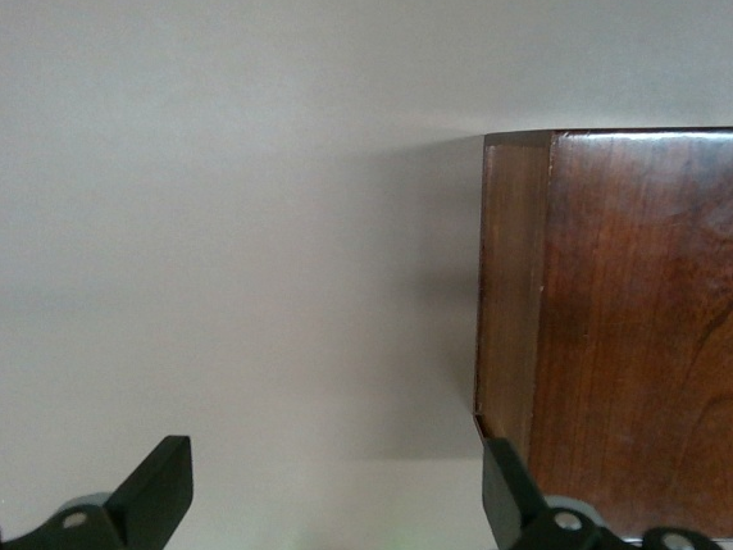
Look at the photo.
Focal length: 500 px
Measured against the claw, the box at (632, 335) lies right.
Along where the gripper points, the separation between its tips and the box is 0.213 m.
